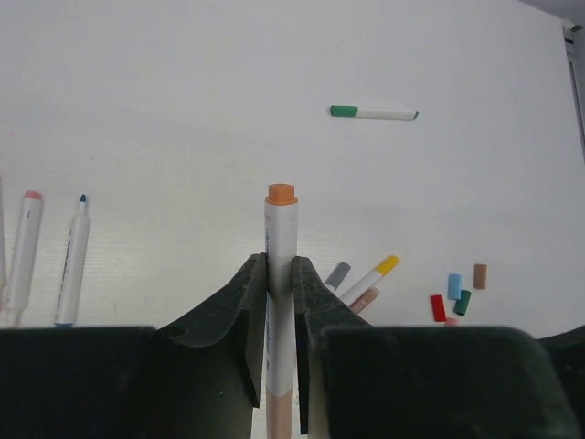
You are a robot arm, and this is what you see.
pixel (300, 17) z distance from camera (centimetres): 42.4
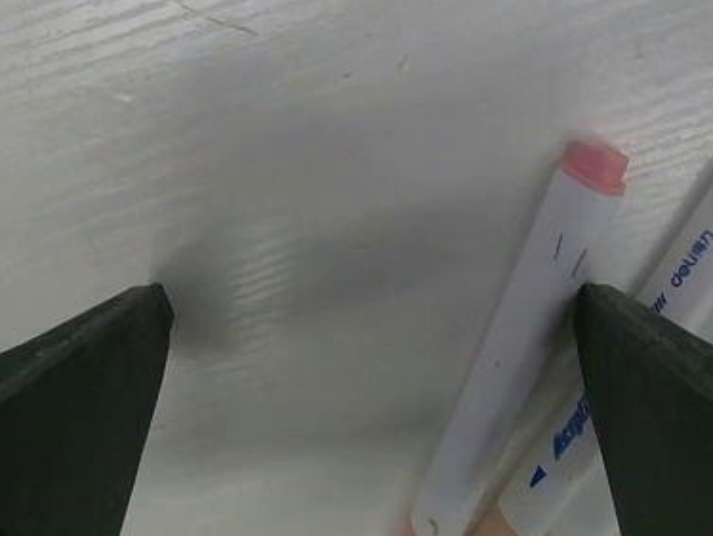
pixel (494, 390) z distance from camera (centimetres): 15.4
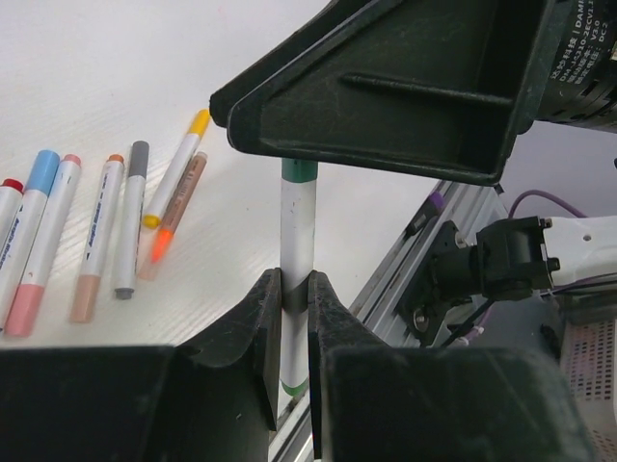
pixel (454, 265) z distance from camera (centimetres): 47.0
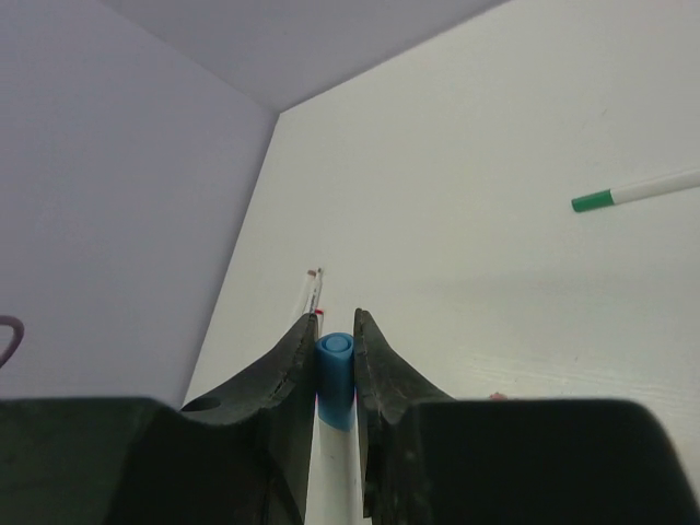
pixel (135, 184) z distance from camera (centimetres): 73.2
